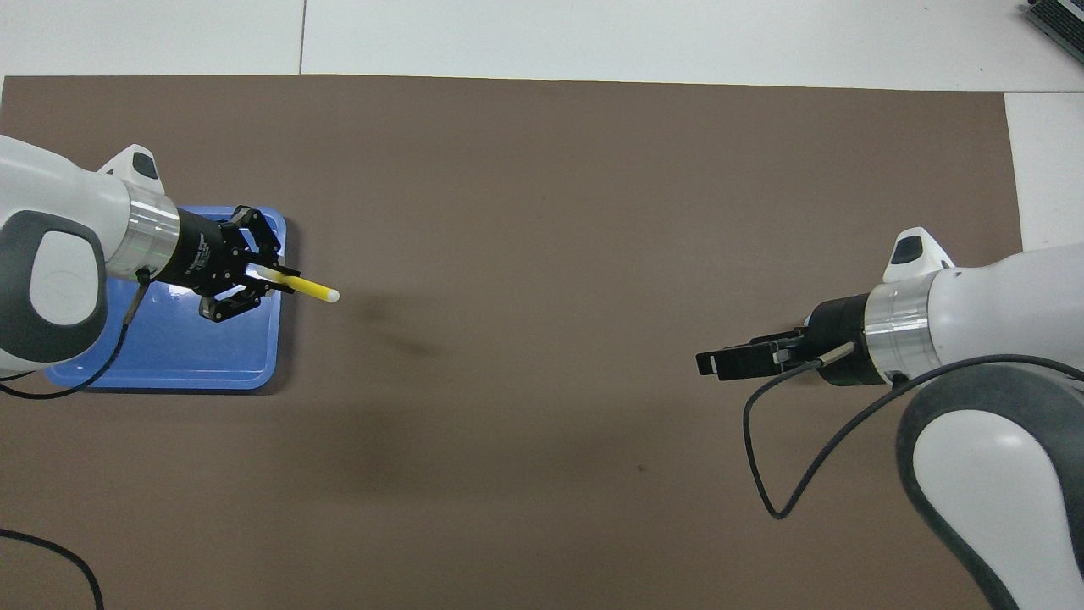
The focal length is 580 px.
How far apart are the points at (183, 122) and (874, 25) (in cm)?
113.4
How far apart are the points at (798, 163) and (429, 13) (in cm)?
64.2
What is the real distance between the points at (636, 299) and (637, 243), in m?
0.087
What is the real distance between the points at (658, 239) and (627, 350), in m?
0.179
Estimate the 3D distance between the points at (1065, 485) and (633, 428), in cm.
60.2
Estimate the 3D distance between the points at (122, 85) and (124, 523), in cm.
67.3
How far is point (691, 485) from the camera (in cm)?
84.9
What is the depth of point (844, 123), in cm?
93.2
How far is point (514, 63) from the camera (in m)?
0.935
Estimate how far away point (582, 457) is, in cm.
85.1
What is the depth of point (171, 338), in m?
0.860
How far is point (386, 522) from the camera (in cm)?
82.9
